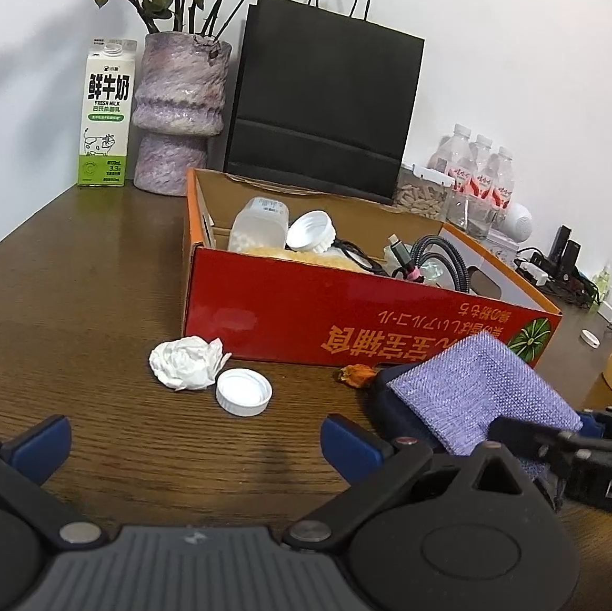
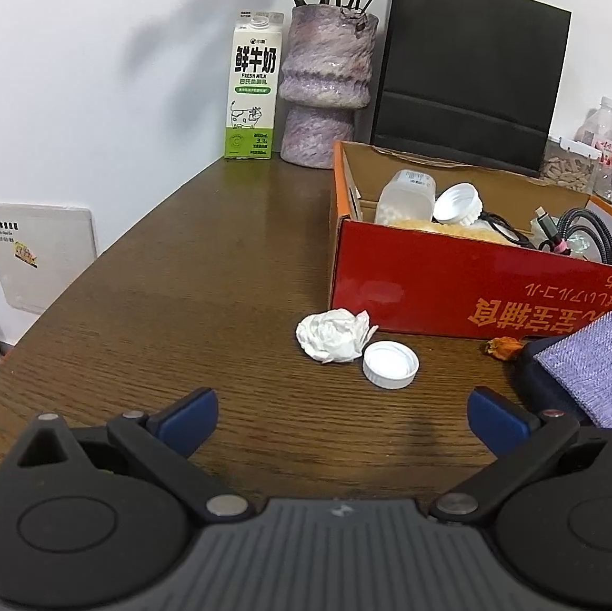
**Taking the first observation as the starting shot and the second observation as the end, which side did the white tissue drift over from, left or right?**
left

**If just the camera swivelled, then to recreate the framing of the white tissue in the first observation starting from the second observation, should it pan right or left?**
right

